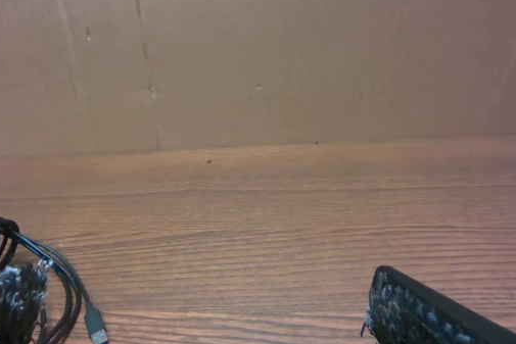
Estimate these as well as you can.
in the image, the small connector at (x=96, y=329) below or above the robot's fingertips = below
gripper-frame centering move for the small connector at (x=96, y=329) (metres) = 0.102 left and 0.187 down
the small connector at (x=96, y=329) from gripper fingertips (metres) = 0.250
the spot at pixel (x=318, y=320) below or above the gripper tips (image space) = below
